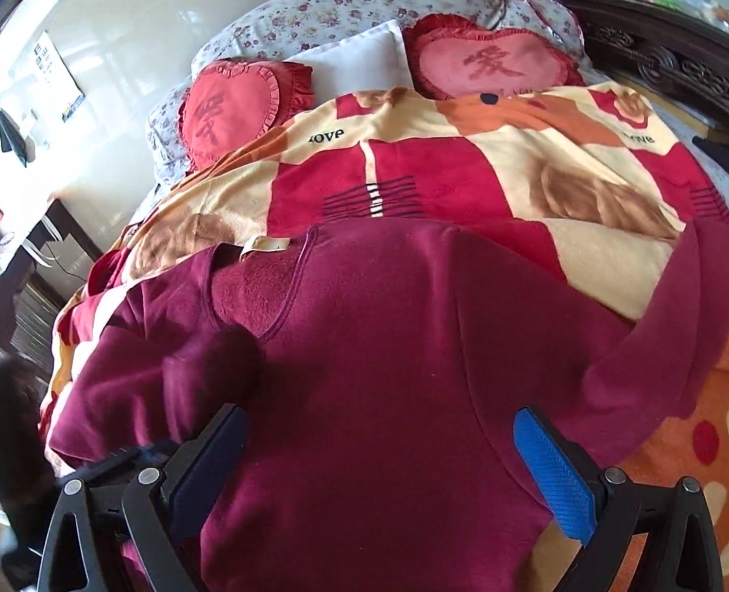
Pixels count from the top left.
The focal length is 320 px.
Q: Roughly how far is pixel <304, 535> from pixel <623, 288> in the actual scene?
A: 10.5 in
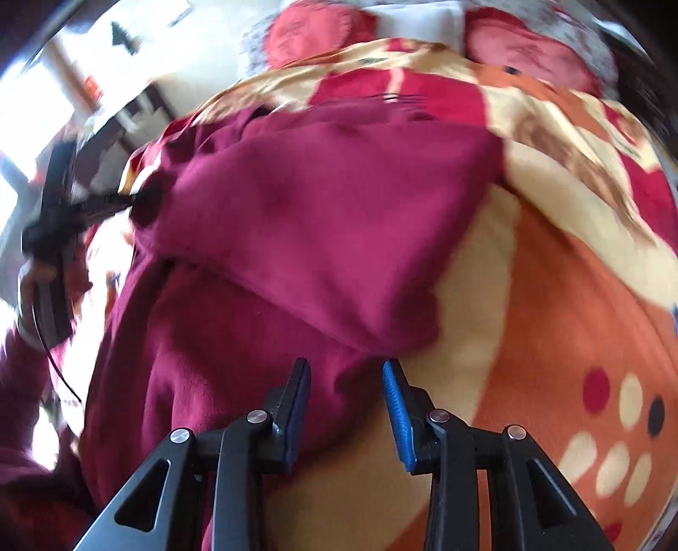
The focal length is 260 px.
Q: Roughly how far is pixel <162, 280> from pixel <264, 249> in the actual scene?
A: 5.4 in
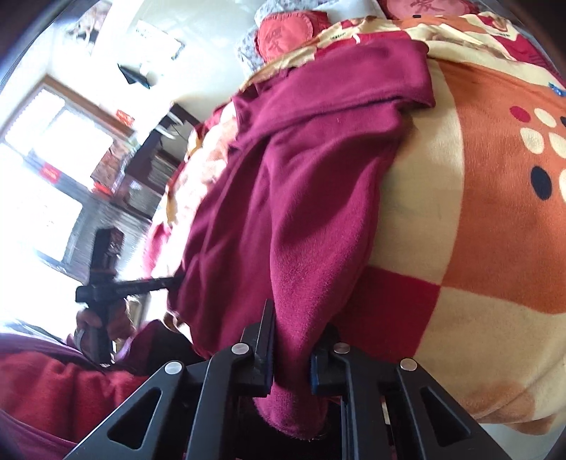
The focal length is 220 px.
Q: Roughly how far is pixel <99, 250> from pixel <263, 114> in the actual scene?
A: 13.7 in
